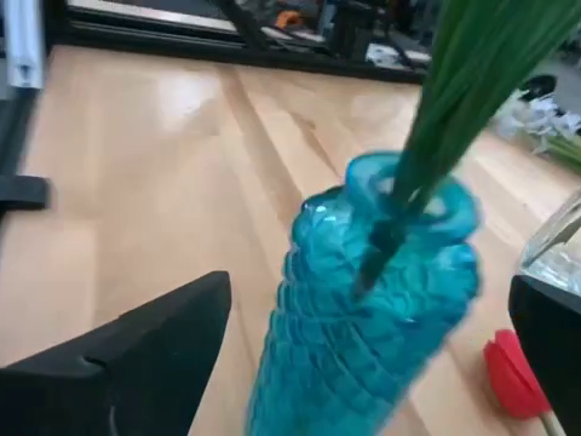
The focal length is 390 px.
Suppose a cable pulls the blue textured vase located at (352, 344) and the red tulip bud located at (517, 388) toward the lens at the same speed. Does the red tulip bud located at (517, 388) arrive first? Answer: No
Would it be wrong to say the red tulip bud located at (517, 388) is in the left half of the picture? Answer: Yes
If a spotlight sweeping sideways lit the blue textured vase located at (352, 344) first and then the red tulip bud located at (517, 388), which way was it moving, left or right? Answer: Right
